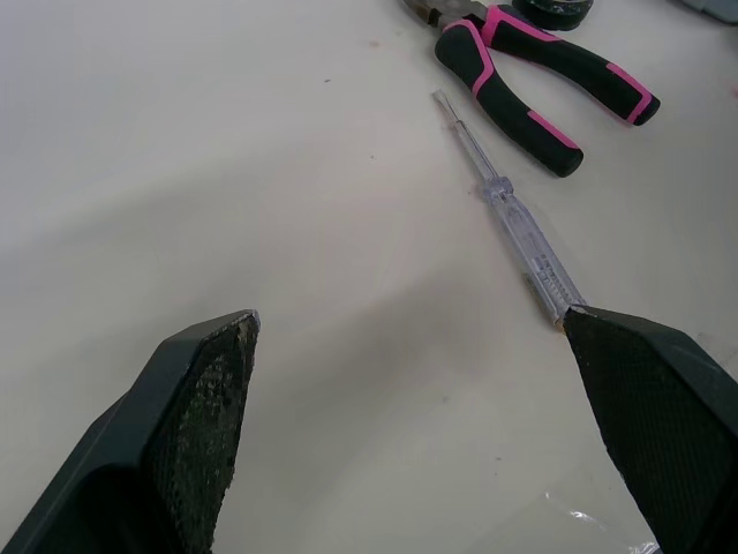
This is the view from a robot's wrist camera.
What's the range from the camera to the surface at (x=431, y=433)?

136 mm from the camera.

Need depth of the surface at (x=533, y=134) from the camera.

188 mm.

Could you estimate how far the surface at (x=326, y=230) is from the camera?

Around 168 mm.

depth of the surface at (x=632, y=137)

It's about 202 mm away.

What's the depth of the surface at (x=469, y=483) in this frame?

Estimated at 131 mm.

